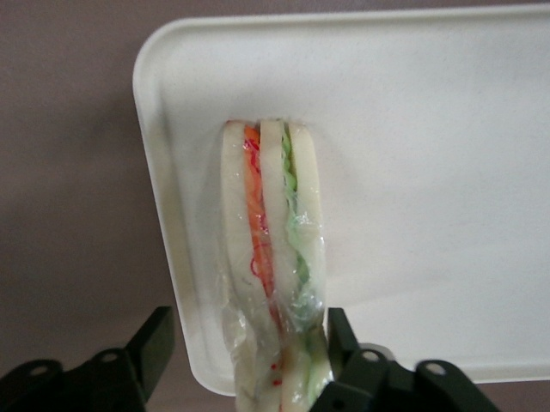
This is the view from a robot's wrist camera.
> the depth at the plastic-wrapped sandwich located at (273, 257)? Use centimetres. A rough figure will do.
I'd say 15 cm.
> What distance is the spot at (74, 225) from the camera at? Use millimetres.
215 mm from the camera.
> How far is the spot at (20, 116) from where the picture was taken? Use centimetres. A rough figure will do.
Estimated at 19 cm.
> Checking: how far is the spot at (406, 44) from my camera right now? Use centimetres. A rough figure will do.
About 18 cm from the camera.
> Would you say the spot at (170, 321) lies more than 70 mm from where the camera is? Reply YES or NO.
YES.
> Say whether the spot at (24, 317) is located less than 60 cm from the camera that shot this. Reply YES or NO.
YES.
